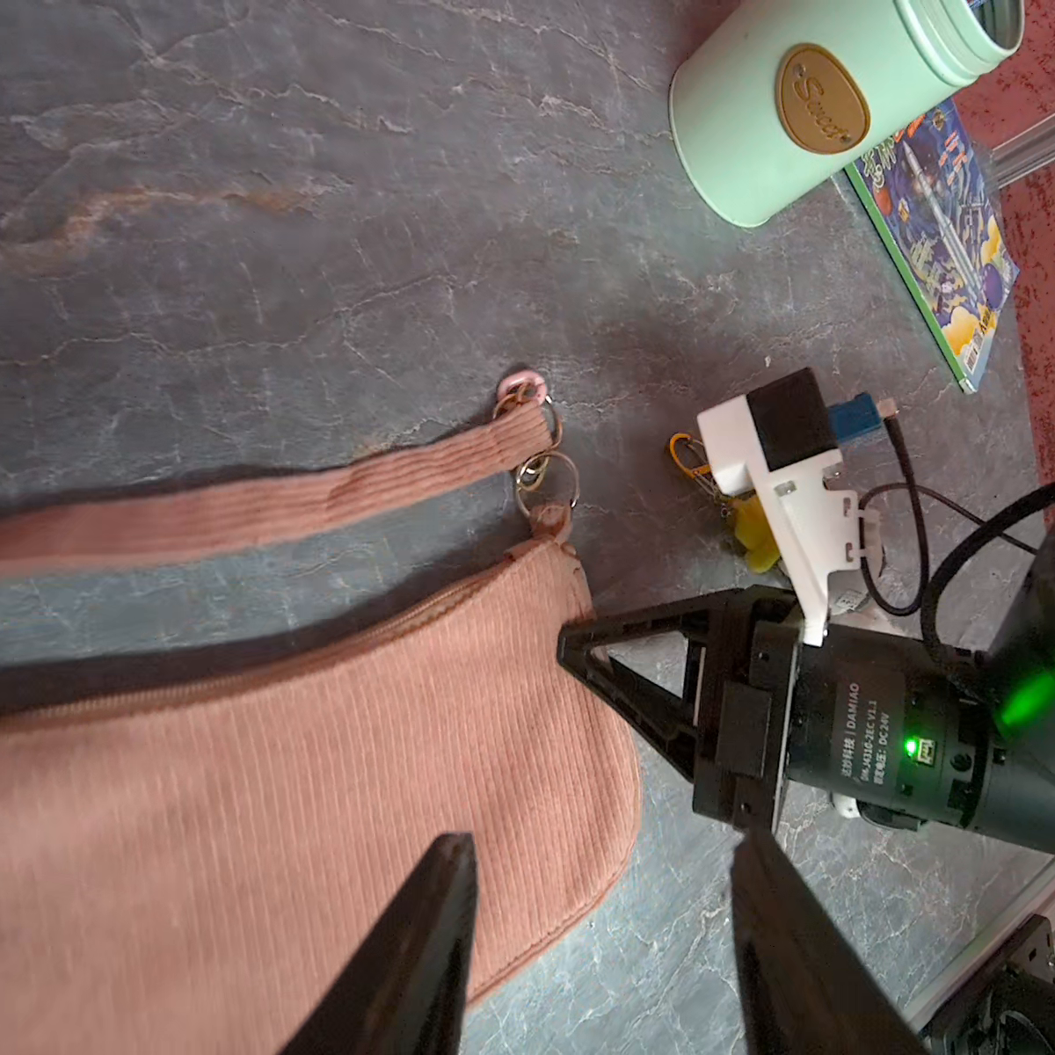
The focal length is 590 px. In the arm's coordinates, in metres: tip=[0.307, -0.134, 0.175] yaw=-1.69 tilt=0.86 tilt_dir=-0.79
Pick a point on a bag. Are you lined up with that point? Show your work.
Bag: at (119, 873)
Going straight down, the gripper lands at: (358, 729)
Gap right in the picture ≈ -0.067 m
Gap up in the picture ≈ -0.032 m
Picture right, in the arm's axes = (cos(yaw), sin(yaw)) = (cos(-1.69), sin(-1.69)) = (-0.119, -0.993)
Picture up, in the arm's axes = (-sin(yaw), cos(yaw)) = (0.993, -0.119)
Move = gap right × picture right + gap up × picture up = -0.067 × (-0.119, -0.993) + (-0.032) × (0.993, -0.119) = (-0.024, 0.070) m
Goal = tip + move = (0.307, -0.134) + (-0.024, 0.070) = (0.283, -0.064) m
Length of the move = √((-0.024)² + 0.070²) = 0.074 m
Lined up (within 0.02 m)? 0.074 ≥ 0.02, so no
